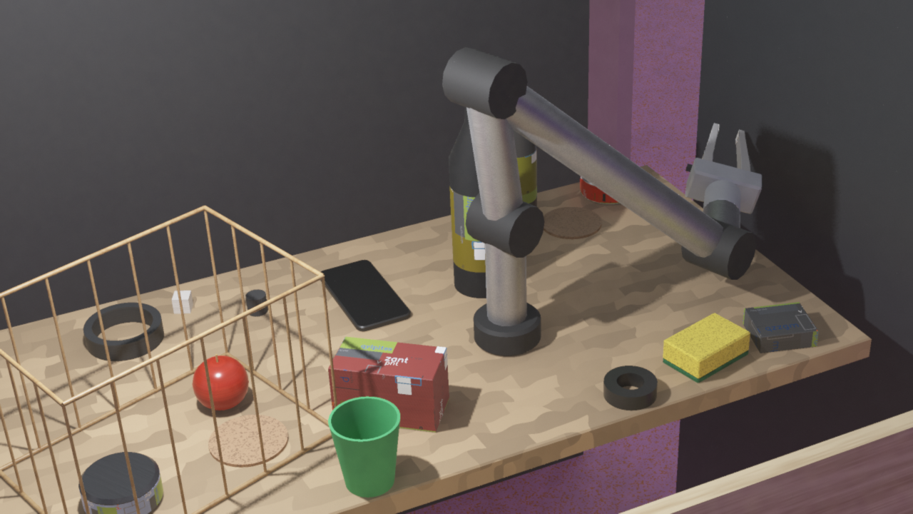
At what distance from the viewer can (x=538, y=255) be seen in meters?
1.88

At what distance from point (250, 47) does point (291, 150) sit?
0.589ft

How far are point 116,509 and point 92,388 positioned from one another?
0.19 meters

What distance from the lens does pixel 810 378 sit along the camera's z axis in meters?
2.00

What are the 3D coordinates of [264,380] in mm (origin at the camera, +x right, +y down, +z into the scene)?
(-230, 148, 1644)

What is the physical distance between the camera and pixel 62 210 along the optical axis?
6.394 ft

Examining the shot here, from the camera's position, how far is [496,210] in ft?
5.19

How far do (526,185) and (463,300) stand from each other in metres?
0.21

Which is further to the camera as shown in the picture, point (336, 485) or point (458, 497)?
point (458, 497)

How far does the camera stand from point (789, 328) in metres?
1.66

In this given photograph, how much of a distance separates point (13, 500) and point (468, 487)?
0.49m

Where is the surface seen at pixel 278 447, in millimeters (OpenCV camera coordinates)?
(-199, 213, 1535)

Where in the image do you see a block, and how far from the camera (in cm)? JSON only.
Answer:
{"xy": [185, 302], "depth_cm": 177.6}

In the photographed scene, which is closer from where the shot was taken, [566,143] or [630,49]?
[566,143]

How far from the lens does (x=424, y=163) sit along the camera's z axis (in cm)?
216.9

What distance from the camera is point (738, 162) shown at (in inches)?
74.16

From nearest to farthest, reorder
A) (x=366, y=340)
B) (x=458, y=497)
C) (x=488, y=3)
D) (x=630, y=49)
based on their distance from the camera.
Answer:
(x=366, y=340), (x=488, y=3), (x=458, y=497), (x=630, y=49)

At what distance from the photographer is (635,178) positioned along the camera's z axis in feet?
5.27
